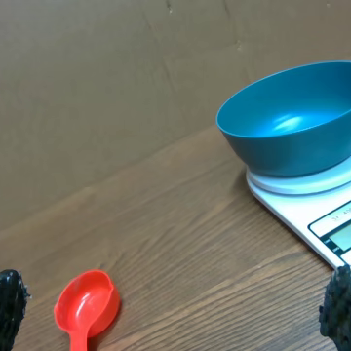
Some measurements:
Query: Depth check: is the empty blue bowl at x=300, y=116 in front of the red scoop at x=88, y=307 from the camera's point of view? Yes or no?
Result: no
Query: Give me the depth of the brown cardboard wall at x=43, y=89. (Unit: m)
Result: It's 0.542 m away.
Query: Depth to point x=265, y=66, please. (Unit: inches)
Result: Roughly 24.3 in.
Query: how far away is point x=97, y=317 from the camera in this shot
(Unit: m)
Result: The camera is 0.297 m from point x=97, y=317.
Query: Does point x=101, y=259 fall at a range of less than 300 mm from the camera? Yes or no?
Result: no
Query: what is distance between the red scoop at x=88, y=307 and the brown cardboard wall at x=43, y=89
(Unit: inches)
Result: My estimate is 15.0 in.
